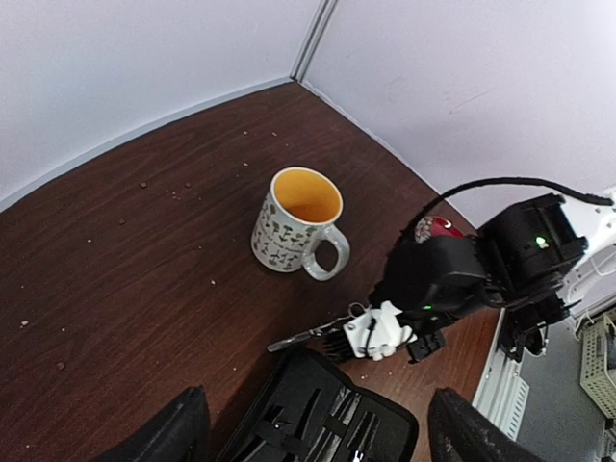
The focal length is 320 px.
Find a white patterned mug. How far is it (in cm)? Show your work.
Location: (302, 206)
Opposite edges: (291, 272), (324, 177)
Apparent size = √((324 − 291)² + (272 − 177)²) = 101 px
Real size ≈ 13.4 cm
Depth = focal length × real size / apparent size = 320 × 13.4 / 101 = 42.5 cm
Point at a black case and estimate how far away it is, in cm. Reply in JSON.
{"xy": [292, 413], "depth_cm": 32.1}
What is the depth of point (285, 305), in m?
0.418
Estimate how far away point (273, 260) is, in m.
0.415
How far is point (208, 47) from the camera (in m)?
0.495
